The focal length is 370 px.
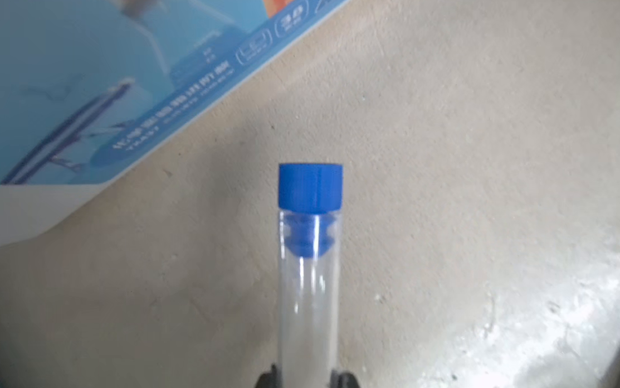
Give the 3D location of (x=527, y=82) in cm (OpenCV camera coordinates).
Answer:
(7.8, -3.8, 13.3)

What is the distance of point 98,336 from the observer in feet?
0.468

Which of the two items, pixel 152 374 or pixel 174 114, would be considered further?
pixel 152 374

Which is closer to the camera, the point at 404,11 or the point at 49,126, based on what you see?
the point at 49,126

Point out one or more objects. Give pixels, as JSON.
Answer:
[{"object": "clear blue-capped test tube", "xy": [309, 300]}]

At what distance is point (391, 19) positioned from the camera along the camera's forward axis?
0.138 m

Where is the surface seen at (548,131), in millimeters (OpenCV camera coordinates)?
(85, -21, 132)

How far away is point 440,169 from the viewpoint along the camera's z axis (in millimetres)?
135

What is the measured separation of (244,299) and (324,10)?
0.098 meters

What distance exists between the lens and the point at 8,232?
11.5cm

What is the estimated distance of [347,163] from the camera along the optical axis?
0.137 metres

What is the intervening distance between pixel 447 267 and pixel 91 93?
0.118 meters

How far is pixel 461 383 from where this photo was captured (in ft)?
0.435

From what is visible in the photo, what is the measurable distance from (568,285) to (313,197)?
106 mm

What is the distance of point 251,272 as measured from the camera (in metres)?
0.139

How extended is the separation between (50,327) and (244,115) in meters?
0.105

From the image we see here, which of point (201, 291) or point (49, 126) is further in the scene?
point (201, 291)

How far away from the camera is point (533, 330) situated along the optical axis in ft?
0.430
